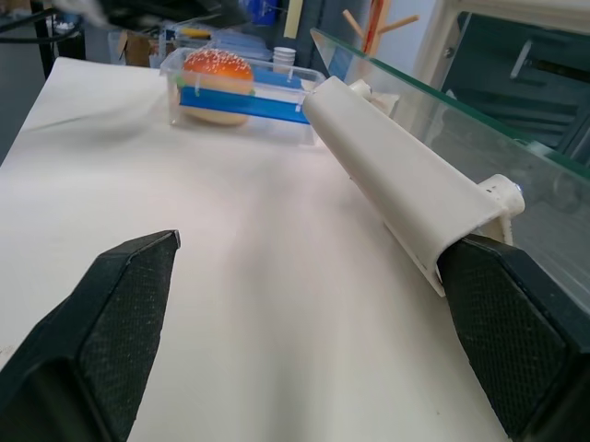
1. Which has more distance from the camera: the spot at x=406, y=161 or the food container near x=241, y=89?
The food container near x=241, y=89
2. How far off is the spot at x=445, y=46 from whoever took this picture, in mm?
264 millimetres
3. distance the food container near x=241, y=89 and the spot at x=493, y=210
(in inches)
14.4 inches
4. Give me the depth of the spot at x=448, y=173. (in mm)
101 millimetres
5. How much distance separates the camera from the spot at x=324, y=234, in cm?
30.2 centimetres
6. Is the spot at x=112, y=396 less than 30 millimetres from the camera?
No
